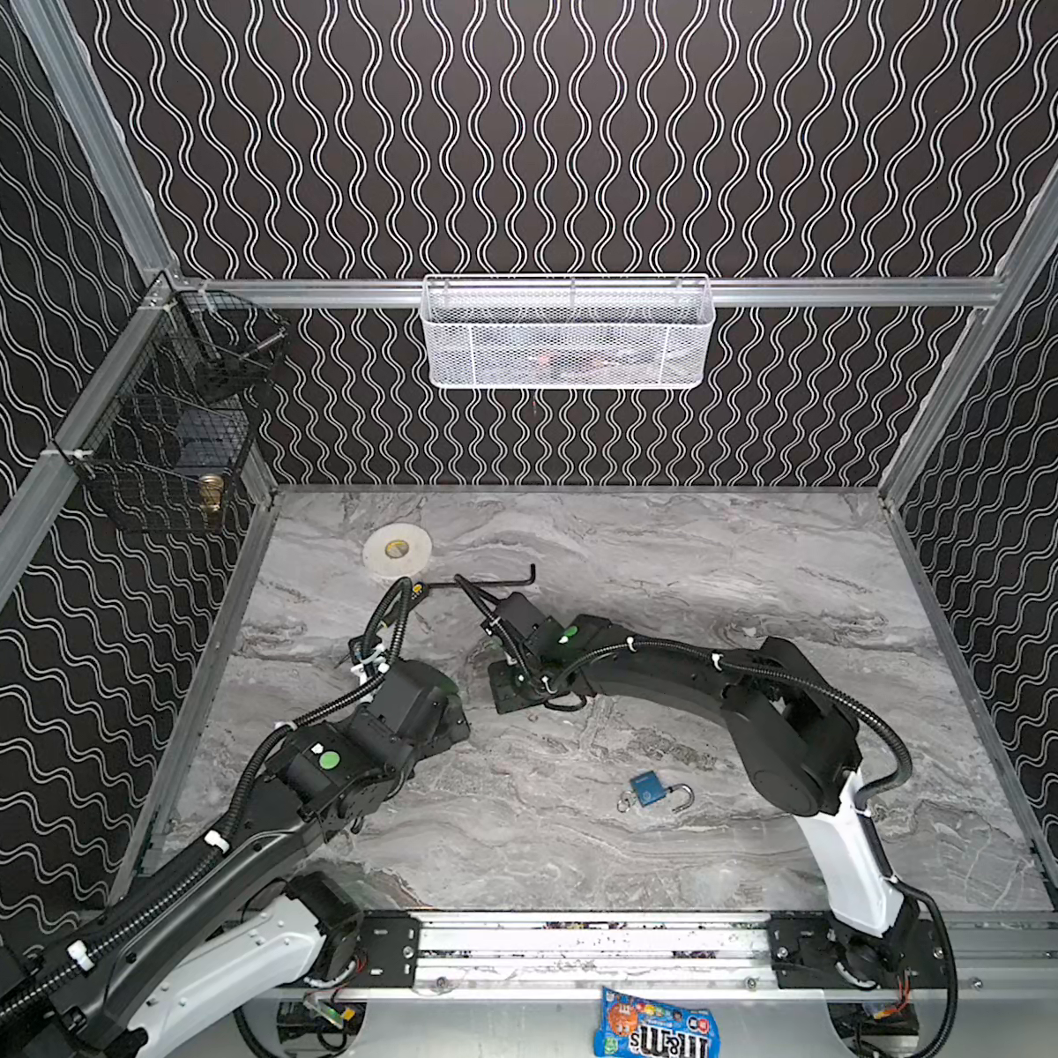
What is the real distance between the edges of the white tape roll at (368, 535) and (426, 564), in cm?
11.8
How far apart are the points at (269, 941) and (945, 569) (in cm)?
109.7
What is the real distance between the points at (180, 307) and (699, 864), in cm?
103.0
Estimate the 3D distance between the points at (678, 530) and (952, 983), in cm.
71.3
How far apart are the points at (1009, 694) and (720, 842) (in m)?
0.48
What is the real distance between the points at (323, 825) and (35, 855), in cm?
43.9
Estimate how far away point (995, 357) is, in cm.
98.7
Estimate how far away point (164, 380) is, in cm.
95.0
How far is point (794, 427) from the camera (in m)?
1.17
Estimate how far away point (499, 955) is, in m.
0.77
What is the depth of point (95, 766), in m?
0.81
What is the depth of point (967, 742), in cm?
91.7
